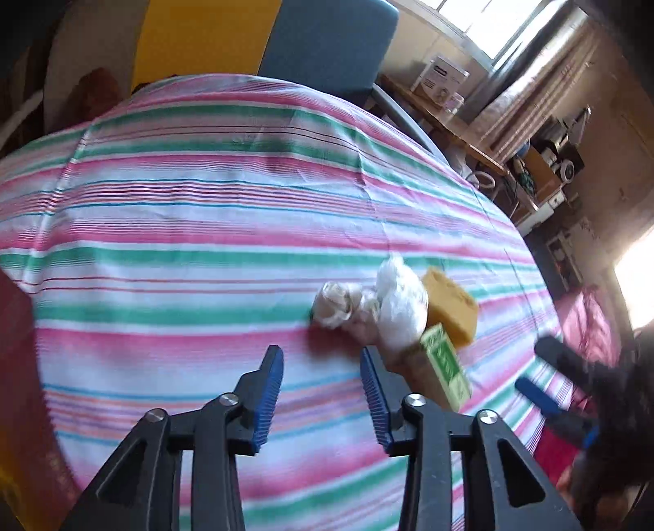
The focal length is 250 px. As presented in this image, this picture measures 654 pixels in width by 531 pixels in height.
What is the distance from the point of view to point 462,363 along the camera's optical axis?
219mm

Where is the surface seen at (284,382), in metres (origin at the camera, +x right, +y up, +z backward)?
(-0.024, -0.063, -0.153)

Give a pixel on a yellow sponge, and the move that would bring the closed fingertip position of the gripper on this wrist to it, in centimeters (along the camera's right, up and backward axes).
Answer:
[451,306], offset (11.7, 1.4, -7.5)

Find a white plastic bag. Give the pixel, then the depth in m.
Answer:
(398, 303), 0.173 m

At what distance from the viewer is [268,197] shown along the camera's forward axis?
21.8 cm

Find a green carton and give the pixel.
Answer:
(443, 367)

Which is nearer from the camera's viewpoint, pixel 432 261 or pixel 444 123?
pixel 432 261

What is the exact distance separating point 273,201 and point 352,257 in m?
0.088

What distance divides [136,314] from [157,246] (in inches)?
2.15

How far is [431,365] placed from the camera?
0.170 metres

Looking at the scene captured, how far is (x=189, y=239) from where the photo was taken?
0.562 feet

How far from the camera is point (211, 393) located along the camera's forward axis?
13.2cm

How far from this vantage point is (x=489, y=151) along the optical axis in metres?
0.960

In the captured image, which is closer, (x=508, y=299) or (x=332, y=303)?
(x=332, y=303)

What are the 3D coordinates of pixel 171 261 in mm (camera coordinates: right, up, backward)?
(-109, 17, -159)

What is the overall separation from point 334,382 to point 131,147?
30.2cm

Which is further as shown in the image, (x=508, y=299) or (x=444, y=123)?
(x=444, y=123)

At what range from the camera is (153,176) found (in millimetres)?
179

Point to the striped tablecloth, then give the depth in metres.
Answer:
(184,229), 0.173 metres

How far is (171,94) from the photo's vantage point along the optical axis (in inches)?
7.89

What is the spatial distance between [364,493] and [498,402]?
0.196 m
